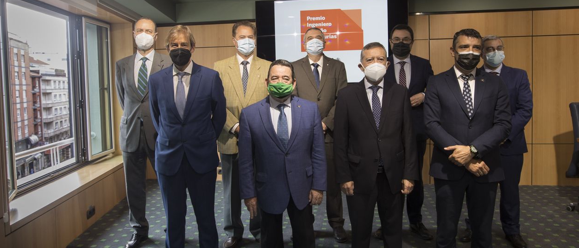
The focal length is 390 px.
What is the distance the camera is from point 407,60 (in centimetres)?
318

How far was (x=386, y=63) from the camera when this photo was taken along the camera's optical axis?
2543 mm

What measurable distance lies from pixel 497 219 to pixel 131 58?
142 inches

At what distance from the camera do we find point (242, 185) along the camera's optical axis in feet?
7.65

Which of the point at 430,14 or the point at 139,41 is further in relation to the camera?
the point at 430,14

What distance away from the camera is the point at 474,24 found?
199 inches

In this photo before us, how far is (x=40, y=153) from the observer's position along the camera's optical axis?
387cm

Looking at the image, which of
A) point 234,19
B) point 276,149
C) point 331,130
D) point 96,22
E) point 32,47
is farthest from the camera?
point 234,19

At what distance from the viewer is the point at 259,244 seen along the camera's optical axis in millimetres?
3137

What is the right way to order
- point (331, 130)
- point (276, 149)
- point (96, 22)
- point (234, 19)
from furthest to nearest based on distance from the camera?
point (234, 19) → point (96, 22) → point (331, 130) → point (276, 149)

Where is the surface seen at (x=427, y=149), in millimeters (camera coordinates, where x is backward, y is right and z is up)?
(-5246, 1872, -340)

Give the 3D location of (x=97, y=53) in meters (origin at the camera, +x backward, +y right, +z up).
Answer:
(-4.81, -2.39, 0.87)

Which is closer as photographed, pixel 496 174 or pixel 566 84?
pixel 496 174

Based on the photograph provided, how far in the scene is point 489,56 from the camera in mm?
3040

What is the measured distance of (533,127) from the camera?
506 cm

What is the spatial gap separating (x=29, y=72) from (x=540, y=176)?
6100mm

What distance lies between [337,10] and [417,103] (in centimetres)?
261

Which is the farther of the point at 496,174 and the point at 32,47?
the point at 32,47

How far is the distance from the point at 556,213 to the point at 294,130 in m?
3.23

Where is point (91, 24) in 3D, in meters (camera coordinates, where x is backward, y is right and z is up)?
(-4.73, -2.41, 1.21)

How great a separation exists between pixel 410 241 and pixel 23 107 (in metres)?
3.68

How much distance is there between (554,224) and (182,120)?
345 cm

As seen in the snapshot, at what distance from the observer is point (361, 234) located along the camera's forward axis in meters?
2.49
